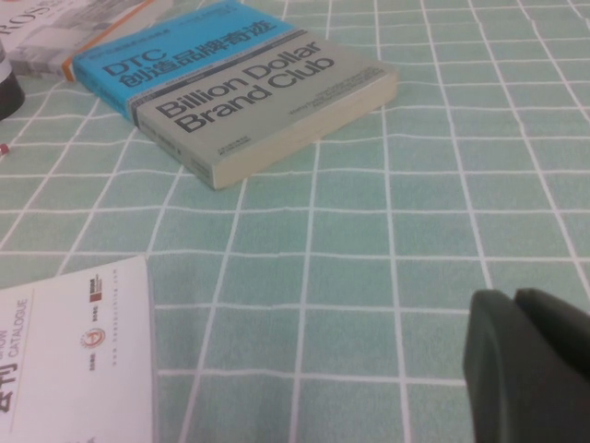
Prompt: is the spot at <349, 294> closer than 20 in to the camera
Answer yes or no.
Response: Yes

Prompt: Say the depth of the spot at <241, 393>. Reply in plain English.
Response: In camera coordinates, the spot at <241, 393> has a depth of 10.4 in.

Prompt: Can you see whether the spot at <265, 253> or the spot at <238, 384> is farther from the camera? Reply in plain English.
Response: When the spot at <265, 253> and the spot at <238, 384> are compared by camera distance, the farther is the spot at <265, 253>.

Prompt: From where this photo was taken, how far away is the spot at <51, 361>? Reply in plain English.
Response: Looking through the camera, the spot at <51, 361> is about 10.7 in away.

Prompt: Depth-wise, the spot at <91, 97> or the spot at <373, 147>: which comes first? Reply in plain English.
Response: In this photo, of the spot at <91, 97> and the spot at <373, 147>, the one closer to the camera is the spot at <373, 147>.

